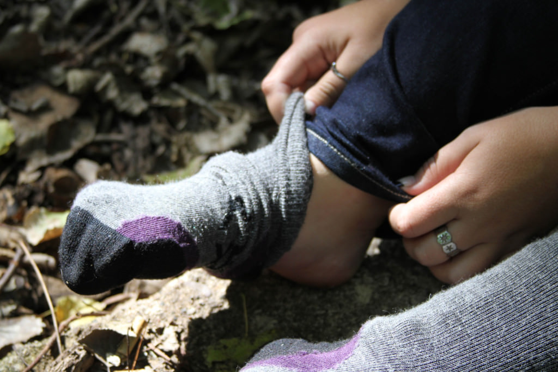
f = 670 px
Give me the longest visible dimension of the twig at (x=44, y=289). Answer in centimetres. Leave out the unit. 10.2
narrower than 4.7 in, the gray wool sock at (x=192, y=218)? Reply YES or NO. YES.
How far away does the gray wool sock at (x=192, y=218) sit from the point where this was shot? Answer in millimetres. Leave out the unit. 485
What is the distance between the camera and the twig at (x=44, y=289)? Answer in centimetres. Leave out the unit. 55.5
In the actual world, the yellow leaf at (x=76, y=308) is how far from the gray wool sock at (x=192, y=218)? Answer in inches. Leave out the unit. 6.2
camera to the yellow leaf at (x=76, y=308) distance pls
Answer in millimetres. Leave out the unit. 566
